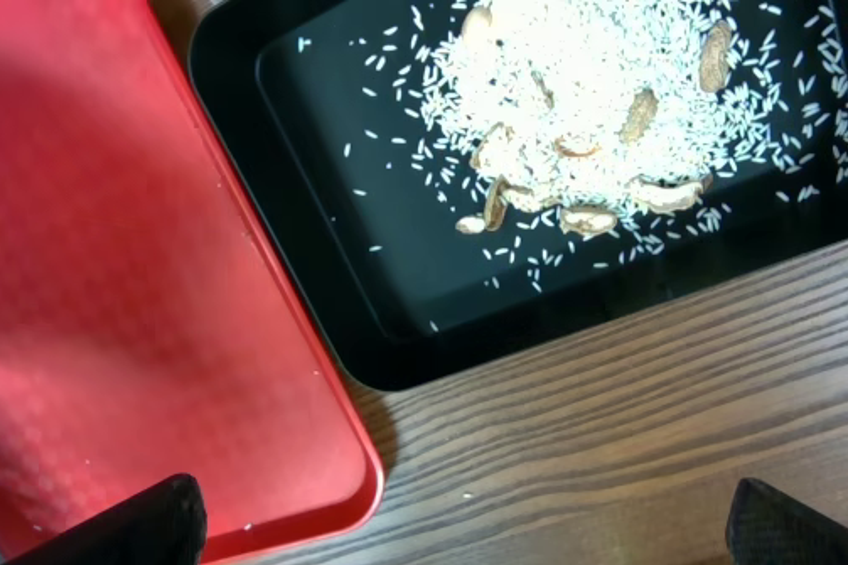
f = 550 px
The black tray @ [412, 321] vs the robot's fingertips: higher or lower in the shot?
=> Higher.
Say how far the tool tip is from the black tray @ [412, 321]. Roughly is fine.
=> 208 mm.
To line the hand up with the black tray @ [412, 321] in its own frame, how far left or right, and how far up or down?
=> Left: 30 mm and down: 63 mm.
